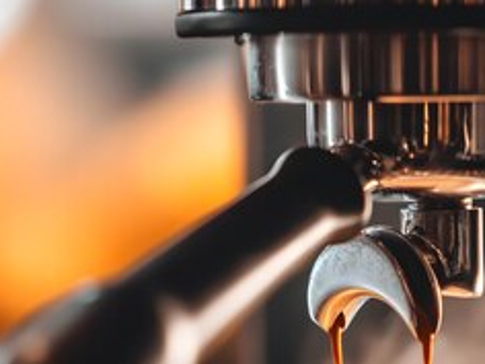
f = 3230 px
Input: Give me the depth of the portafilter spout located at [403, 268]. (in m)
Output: about 0.785m
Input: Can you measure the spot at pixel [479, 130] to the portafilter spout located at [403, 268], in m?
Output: about 0.038m
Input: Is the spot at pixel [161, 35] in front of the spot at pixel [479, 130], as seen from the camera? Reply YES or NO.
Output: NO
